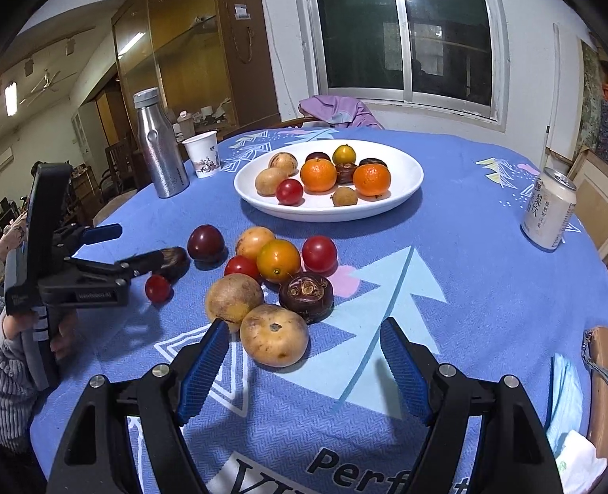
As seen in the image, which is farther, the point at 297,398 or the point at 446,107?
the point at 446,107

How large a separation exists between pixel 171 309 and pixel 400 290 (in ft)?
0.69

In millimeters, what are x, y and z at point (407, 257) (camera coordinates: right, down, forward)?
(99, 9, 219)

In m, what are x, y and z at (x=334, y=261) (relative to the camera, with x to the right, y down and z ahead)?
(0.027, 0.012, 0.211)

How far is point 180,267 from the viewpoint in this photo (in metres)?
0.24

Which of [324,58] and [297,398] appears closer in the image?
[297,398]

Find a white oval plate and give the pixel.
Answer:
[403,186]

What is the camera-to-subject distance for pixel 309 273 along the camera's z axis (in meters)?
0.19

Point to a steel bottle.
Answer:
(159, 146)

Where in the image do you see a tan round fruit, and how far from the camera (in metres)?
[273,335], 0.142 metres

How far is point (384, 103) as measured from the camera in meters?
1.20

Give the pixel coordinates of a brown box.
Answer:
(605, 380)

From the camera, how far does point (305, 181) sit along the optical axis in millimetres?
304

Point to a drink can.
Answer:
(548, 214)

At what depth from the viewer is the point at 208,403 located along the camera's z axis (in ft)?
0.44

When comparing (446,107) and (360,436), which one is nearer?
(360,436)

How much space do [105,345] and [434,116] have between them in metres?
1.53

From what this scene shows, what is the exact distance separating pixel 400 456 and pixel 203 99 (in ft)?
6.13

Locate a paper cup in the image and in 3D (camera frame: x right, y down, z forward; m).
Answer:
[203, 154], at (-0.197, -0.183, 0.429)

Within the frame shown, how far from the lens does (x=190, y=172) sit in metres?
0.50

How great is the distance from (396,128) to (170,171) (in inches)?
49.59

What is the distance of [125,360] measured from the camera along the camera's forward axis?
0.16m

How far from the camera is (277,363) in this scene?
0.14 meters
